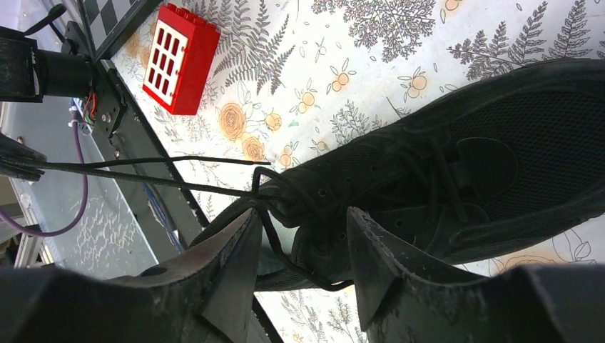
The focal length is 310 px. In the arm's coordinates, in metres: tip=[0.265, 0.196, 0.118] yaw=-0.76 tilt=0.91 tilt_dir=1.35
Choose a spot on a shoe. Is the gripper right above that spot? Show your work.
Shoe: at (475, 178)
Where the gripper would land: (317, 207)
Error right in the picture ≈ 0.069 m
Error up in the picture ≈ 0.017 m
Picture right, in the arm's axes = (cos(yaw), sin(yaw)) = (cos(-0.76), sin(-0.76)) = (0.725, -0.689)
Picture up, in the arm's axes = (-sin(yaw), cos(yaw)) = (0.689, 0.725)
Move = error right × picture right + error up × picture up = 0.069 × (0.725, -0.689) + 0.017 × (0.689, 0.725) = (0.062, -0.035) m
Goal = tip + move = (0.265, 0.196) + (0.062, -0.035) = (0.327, 0.161) m
Distance to move = √(0.062² + (-0.035)²) = 0.071 m
Lined up (within 0.02 m)? 0.071 ≥ 0.02, so no
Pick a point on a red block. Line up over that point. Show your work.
Red block: at (185, 37)
Where the gripper would land: (317, 207)
Error right in the picture ≈ -0.193 m
Error up in the picture ≈ 0.134 m
Picture right, in the arm's axes = (cos(yaw), sin(yaw)) = (cos(-0.76), sin(-0.76)) = (0.725, -0.689)
Picture up, in the arm's axes = (-sin(yaw), cos(yaw)) = (0.689, 0.725)
Move = error right × picture right + error up × picture up = -0.193 × (0.725, -0.689) + 0.134 × (0.689, 0.725) = (-0.048, 0.230) m
Goal = tip + move = (0.265, 0.196) + (-0.048, 0.230) = (0.217, 0.426) m
Distance to move = √((-0.048)² + 0.230²) = 0.235 m
Lined up before moving (within 0.02 m)? 0.235 ≥ 0.02, so no
